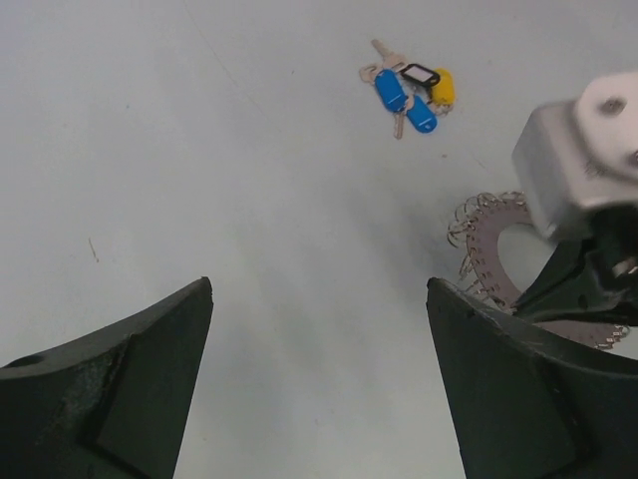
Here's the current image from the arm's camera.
Q: What's the camera depth reading for pixel (593,306), in cm? Just the number.
A: 18.0
Q: Which one is more distant from the lens: pixel (410,348) or pixel (137,96)?
A: pixel (137,96)
Q: Pixel (201,267) and pixel (429,87): which of them is farther from the lens?
A: pixel (429,87)
Q: How far does the camera sit from pixel (82,327), in cm? Just the number.
A: 32.0
Q: What is the distance between the camera and pixel (220,124), in cm? Just the number.
A: 39.1
Q: distance from pixel (201,267) to pixel (137,96), in cm? Just the number.
A: 20.7
